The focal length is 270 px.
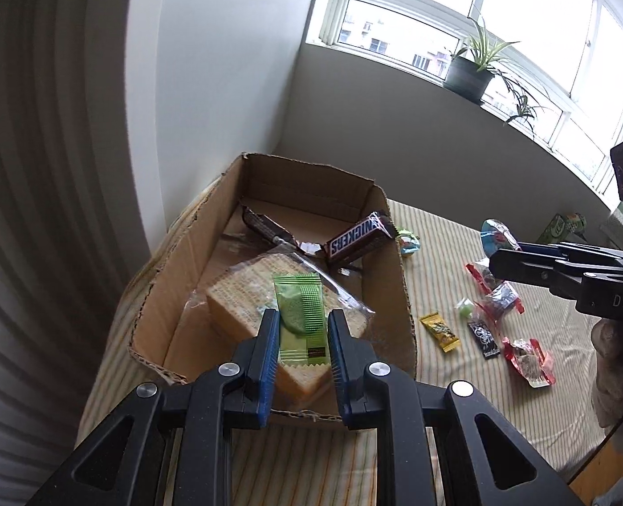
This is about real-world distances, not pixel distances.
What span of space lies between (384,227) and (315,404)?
0.541 feet

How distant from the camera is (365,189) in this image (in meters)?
0.315

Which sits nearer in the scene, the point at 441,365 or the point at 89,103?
the point at 89,103

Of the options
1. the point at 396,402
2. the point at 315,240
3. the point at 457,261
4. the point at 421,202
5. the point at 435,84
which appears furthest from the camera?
the point at 421,202

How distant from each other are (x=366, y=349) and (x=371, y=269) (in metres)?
0.179

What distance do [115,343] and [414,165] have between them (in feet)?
2.771

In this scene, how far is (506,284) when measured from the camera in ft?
0.947

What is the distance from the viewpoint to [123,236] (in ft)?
0.656

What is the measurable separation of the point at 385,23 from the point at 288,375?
5.186 ft

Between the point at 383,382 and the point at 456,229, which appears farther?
the point at 456,229

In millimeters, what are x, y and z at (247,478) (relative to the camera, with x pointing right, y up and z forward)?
(-40, -148, 130)

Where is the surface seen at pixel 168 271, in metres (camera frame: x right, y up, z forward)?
(-0.095, -0.013, 0.166)

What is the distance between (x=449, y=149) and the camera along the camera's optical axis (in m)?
0.721

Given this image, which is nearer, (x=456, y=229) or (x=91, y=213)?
(x=91, y=213)

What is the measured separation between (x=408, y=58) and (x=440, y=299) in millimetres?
1437

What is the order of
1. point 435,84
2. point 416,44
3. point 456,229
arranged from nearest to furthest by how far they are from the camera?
1. point 456,229
2. point 435,84
3. point 416,44

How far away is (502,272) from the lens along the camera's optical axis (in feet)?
0.449

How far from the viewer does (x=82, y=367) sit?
0.263 meters

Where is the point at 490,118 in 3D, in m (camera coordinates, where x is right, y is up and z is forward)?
(0.541, 0.400, 0.623)

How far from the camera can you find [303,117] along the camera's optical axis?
724 millimetres

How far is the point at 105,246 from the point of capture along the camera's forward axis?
21.6 centimetres

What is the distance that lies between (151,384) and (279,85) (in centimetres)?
62.9

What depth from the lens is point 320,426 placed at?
14.8cm
